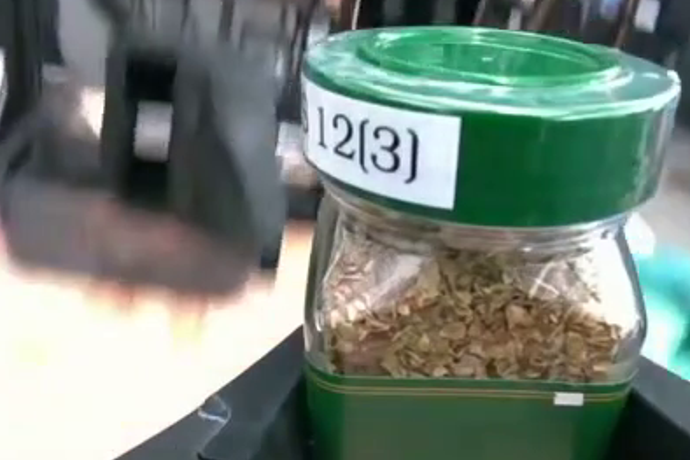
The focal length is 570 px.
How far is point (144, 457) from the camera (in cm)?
6.0
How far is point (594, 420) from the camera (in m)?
0.075
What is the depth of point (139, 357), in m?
0.407
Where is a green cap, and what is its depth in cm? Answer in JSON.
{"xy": [496, 128], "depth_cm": 5.8}
